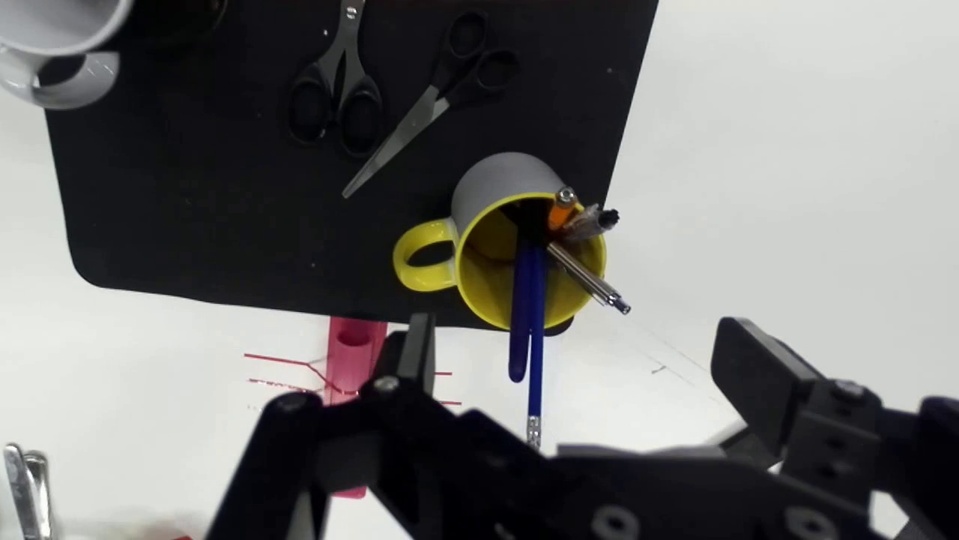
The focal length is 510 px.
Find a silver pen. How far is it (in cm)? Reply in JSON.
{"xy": [587, 280], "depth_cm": 27.5}
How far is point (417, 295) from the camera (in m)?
0.39
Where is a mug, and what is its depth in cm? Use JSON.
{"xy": [511, 177], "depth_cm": 29.3}
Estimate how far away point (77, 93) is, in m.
0.29
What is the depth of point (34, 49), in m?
0.22
